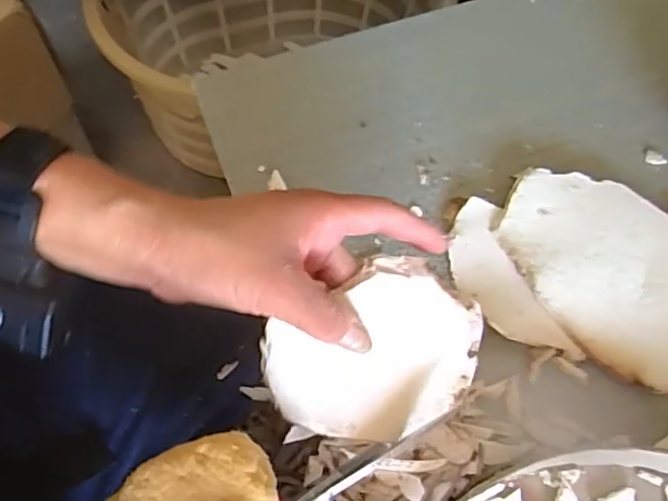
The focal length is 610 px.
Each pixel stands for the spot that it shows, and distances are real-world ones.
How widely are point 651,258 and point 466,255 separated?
0.12 metres

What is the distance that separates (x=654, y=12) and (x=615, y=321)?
30.7cm

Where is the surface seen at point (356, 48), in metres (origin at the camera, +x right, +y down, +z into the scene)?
(0.019, -0.173, 0.520)

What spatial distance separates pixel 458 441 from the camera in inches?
12.89

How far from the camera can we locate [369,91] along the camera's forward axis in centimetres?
48.9

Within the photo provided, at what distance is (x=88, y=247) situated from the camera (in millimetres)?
266

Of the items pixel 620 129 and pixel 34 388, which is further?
pixel 620 129

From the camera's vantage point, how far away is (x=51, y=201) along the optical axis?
0.844ft

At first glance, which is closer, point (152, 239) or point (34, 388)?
point (152, 239)

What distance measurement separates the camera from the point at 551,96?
0.48m

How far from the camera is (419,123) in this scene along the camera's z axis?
0.47 metres

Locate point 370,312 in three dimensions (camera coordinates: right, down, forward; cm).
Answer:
(1.8, 3.1, 30.0)

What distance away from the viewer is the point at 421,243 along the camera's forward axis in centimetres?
32.2

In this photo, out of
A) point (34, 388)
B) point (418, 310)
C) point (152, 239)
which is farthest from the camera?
point (34, 388)

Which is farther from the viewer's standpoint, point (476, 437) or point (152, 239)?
point (476, 437)

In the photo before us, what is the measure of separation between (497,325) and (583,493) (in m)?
0.10

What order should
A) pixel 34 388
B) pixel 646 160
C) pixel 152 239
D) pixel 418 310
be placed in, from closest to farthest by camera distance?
1. pixel 152 239
2. pixel 418 310
3. pixel 34 388
4. pixel 646 160

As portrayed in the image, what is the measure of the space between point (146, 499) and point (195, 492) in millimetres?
18

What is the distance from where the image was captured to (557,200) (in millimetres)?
417

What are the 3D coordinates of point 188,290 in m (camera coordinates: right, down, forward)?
(-0.064, 0.018, 0.270)

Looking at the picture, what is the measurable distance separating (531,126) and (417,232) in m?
0.20

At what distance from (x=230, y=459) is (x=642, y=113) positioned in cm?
42.1

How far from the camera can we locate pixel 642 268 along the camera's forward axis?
392 millimetres
